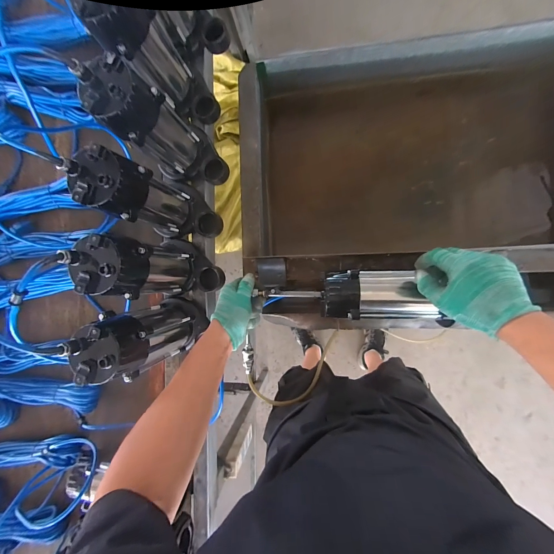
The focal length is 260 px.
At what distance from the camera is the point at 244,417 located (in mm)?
893

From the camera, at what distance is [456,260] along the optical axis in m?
0.35

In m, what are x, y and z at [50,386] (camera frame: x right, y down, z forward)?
(-0.517, 0.249, 0.601)

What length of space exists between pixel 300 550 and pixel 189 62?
787 mm

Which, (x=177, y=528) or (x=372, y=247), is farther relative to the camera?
(x=372, y=247)

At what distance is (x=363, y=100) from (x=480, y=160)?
1.064 feet

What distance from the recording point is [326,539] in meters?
0.19

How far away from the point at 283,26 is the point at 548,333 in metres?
1.62

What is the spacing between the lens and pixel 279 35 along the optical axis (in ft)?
4.22

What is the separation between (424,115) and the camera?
0.68 m

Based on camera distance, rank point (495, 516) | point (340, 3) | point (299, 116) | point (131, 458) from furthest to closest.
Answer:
point (340, 3) > point (299, 116) > point (131, 458) > point (495, 516)

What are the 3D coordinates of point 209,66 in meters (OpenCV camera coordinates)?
(-0.150, -0.472, 0.590)

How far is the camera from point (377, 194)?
2.507 ft

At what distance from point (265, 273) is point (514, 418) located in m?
1.41

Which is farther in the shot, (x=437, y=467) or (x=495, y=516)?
(x=437, y=467)

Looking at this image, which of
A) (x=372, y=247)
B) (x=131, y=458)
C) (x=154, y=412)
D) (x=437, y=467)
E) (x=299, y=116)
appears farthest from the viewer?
(x=372, y=247)

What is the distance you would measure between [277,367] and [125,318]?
1.06 m

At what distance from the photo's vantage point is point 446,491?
244 millimetres

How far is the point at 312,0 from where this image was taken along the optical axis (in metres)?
1.19

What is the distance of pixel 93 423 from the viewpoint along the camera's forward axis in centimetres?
59.6

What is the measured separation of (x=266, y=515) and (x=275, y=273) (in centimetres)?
39.1

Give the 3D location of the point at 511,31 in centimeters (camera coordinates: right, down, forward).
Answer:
(46.6, -48.8, 52.4)
